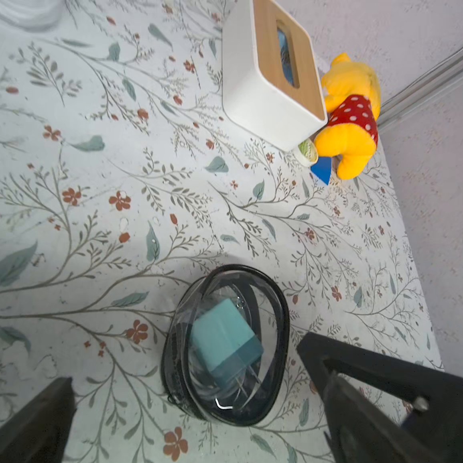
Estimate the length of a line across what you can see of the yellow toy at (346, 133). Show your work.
Physical span ≈ 18.5 cm
Opposite edges: (341, 179), (355, 62)
Apparent span = √((355 - 341)² + (179 - 62)²) = 118 px
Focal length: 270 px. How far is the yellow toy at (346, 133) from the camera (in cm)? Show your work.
Distance from the camera = focal length × physical span / apparent span = 270 × 18.5 / 118 = 42.3 cm
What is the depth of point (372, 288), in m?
0.384
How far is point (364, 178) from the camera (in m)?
0.493
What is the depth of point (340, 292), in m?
0.336
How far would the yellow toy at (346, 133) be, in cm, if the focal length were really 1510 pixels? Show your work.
Distance from the camera = focal length × physical span / apparent span = 1510 × 18.5 / 118 = 236.7 cm
